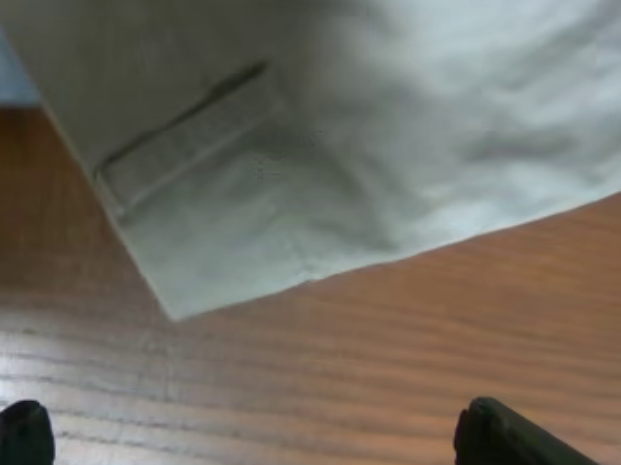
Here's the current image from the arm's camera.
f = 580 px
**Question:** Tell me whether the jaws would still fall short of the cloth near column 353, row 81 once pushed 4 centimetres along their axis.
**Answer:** yes

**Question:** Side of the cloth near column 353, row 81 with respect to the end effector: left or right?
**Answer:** right

